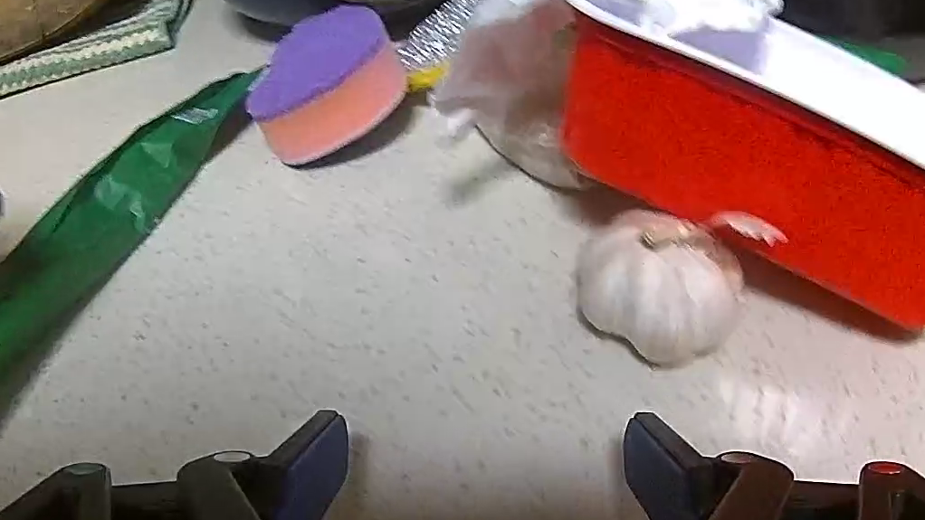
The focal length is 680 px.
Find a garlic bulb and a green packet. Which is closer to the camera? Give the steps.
Garlic bulb: pixel (657, 284), depth ≈ 18.9 cm
Green packet: pixel (119, 203), depth ≈ 25.3 cm
Depths: 18.9 < 25.3
Closer to the camera: garlic bulb
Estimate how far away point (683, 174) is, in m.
0.196
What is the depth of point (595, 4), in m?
0.184
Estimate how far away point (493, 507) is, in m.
0.170
